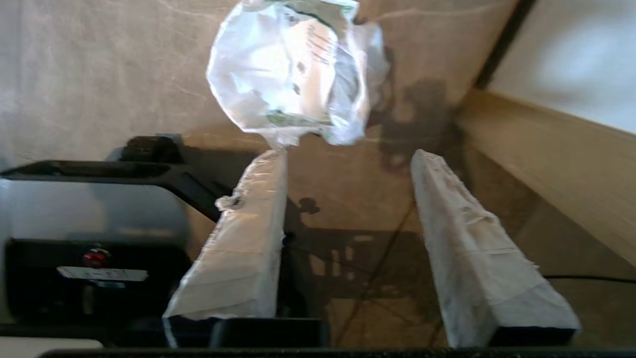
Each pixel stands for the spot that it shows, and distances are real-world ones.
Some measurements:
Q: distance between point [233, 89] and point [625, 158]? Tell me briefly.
0.431 m or so.

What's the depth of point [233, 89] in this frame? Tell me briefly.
Roughly 0.457 m from the viewpoint.

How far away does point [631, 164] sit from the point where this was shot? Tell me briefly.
About 0.273 m from the camera.

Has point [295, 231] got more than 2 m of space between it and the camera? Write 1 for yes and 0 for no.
0

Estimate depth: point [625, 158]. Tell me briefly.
Looks like 0.280 m.

